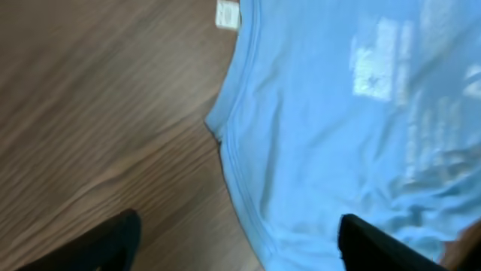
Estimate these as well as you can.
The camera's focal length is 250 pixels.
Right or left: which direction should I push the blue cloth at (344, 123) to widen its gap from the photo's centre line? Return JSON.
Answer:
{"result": "right"}
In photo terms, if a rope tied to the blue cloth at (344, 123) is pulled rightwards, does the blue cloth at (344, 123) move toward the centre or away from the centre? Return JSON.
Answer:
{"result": "away from the centre"}
